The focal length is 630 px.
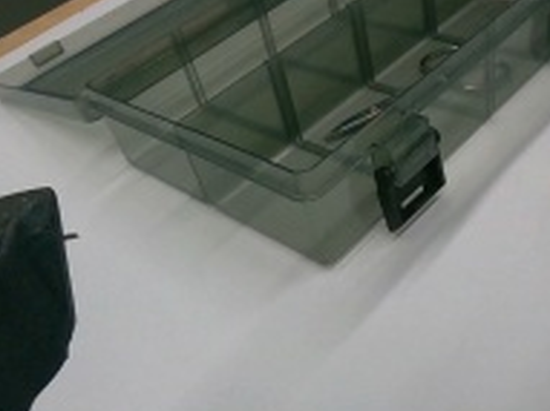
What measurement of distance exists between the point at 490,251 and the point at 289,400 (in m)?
0.079

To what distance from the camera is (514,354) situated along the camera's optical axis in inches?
6.42

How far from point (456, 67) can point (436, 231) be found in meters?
0.058

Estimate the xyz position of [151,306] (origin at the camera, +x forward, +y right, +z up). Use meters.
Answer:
(0.214, -0.042, -0.035)

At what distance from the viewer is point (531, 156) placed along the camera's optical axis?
8.82 inches

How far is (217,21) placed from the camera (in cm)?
30.1

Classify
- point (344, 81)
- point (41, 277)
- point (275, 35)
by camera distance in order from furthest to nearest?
point (275, 35) → point (344, 81) → point (41, 277)

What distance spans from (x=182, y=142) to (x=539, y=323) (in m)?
0.129

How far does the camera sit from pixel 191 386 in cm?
18.4

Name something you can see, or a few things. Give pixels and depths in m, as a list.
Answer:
- box (349, 58): 0.273 m

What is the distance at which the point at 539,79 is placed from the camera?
0.261m

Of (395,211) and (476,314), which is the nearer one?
(476,314)

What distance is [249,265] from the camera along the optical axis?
218 millimetres

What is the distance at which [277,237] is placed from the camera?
0.221m

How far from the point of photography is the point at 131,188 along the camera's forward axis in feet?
0.900

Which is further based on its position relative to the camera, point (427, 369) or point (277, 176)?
point (277, 176)

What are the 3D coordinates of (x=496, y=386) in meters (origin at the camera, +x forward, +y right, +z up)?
(0.157, 0.058, -0.047)

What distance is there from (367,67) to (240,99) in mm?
73
